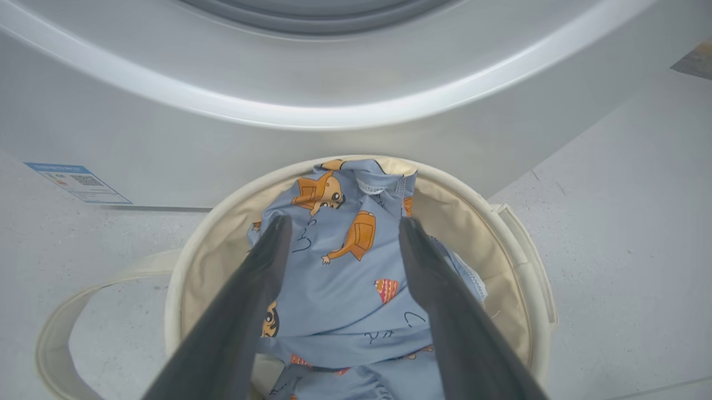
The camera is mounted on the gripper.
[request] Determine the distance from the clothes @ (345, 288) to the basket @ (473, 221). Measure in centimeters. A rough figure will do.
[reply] 16 centimeters
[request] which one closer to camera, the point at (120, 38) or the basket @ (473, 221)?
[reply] the point at (120, 38)
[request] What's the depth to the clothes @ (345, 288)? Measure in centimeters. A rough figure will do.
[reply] 21 centimeters
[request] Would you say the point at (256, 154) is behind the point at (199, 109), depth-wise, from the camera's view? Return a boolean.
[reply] true
